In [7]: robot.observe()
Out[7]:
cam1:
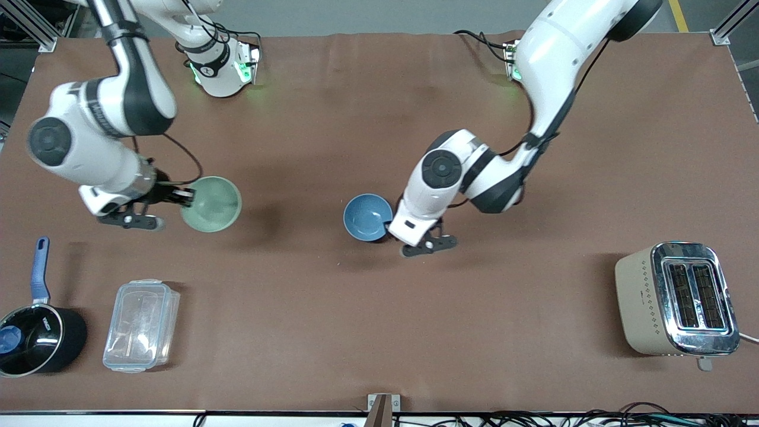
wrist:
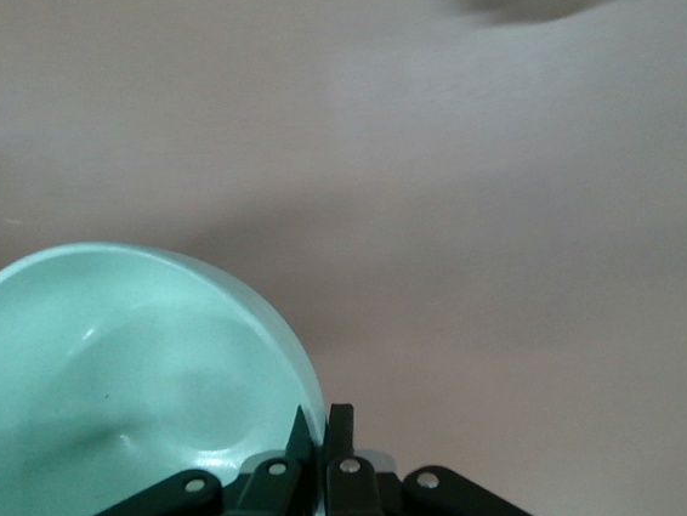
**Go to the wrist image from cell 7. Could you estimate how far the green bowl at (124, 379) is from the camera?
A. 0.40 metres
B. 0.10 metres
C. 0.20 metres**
C.

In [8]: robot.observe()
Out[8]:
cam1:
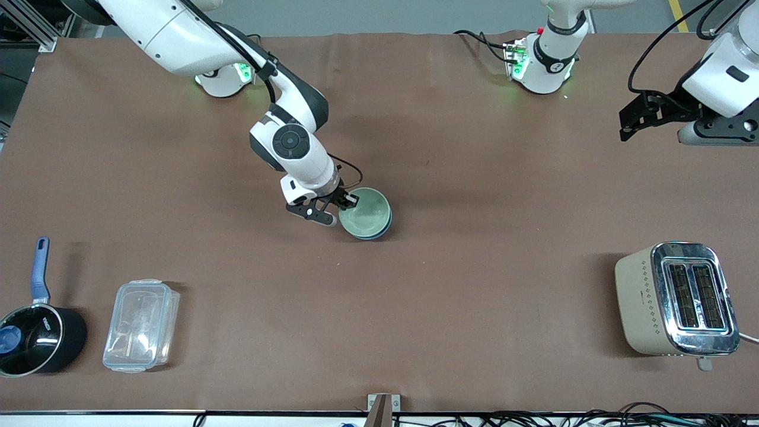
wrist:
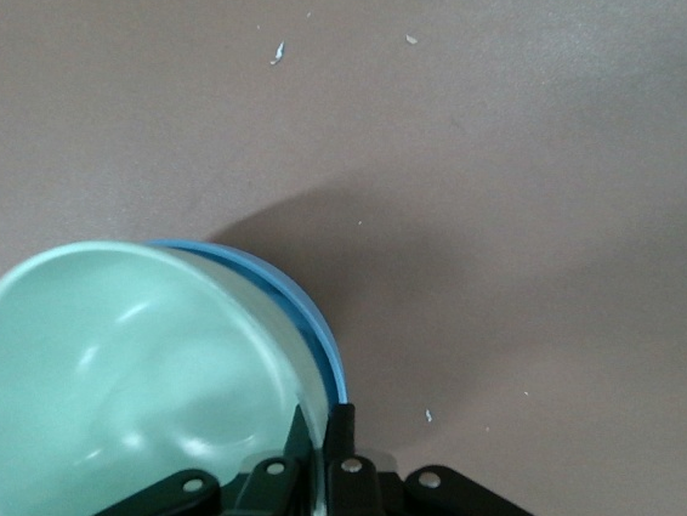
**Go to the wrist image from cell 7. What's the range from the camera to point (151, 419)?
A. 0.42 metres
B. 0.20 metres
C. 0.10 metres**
B.

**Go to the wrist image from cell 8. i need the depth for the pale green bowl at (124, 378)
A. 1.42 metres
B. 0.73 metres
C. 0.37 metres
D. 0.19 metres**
D.

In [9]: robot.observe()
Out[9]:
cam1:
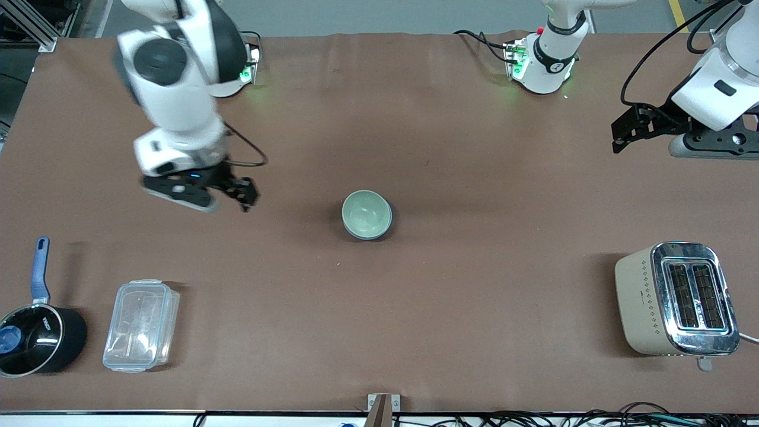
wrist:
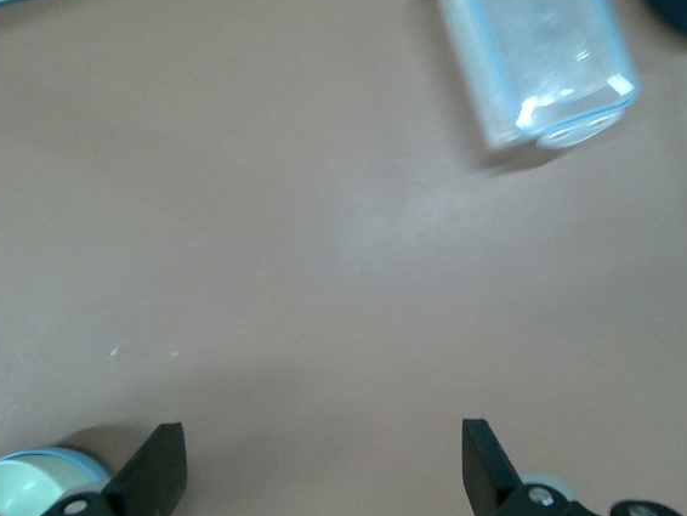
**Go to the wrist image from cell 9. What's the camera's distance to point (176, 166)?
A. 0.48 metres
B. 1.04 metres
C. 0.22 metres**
A.

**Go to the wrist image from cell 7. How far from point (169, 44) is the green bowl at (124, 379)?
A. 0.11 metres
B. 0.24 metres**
B.

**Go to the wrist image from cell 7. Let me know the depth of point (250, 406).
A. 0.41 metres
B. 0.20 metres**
B.

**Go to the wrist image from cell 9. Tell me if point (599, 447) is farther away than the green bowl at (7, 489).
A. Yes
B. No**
A.

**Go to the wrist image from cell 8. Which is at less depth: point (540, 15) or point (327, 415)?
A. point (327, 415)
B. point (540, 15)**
A.

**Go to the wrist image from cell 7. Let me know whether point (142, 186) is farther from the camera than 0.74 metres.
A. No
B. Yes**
A.

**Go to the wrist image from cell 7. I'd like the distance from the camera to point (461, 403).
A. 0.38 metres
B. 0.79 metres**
A.

